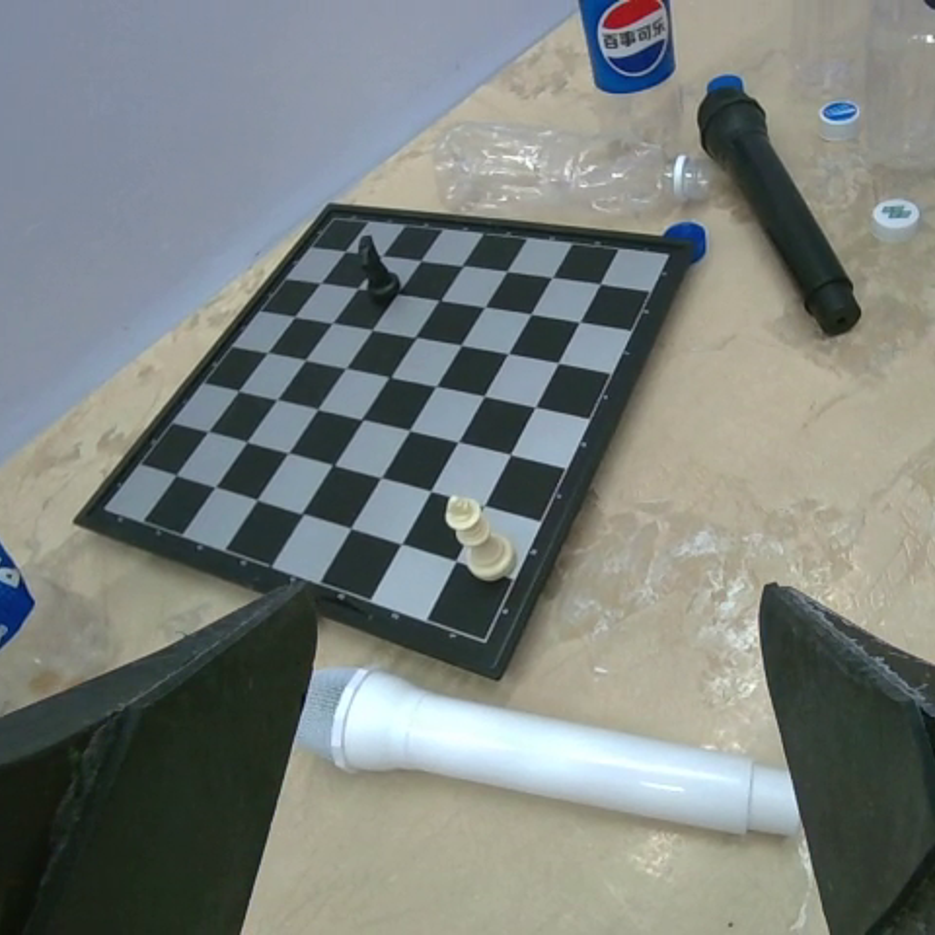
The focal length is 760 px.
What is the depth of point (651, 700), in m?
0.365
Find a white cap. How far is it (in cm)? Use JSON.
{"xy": [897, 219], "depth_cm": 49.5}
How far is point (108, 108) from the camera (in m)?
0.534
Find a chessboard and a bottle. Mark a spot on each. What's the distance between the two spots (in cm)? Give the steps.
Chessboard: at (312, 452), depth ≈ 47.2 cm
Bottle: at (511, 170), depth ≈ 58.1 cm
Offset in the image plane ≈ 24.8 cm
Depth offset = 58.1 − 47.2 = 10.9 cm
Distance = √(offset in the image plane² + depth offset²) = √(24.8² + 10.9²) = 27.1 cm
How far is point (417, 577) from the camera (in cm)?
40.6
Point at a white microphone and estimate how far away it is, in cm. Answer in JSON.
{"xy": [373, 721], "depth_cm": 34.2}
